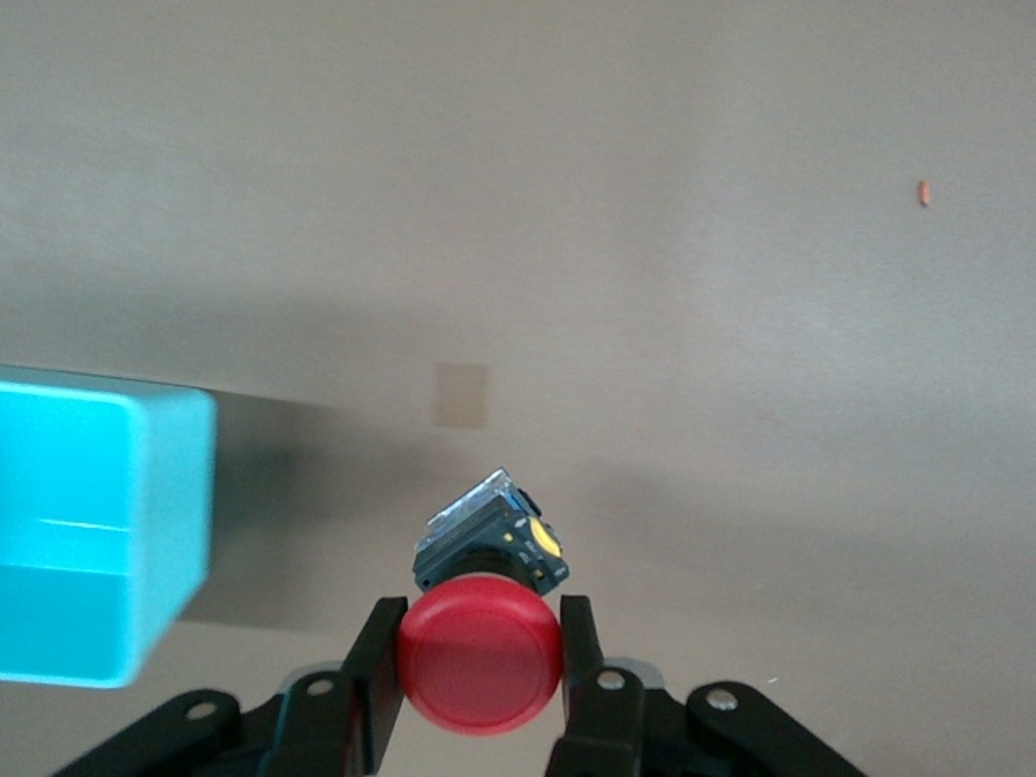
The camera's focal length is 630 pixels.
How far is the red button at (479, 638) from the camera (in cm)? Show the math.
True size ~ 3.8 cm
Edges: (479, 575), (479, 734)
Size in pixels = 734 - 575 = 159 px
Distance = focal length * true size / size in pixels = 630 * 3.8 / 159 = 15.1 cm
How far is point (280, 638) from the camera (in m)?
0.308
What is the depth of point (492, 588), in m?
0.150
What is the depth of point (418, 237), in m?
0.281
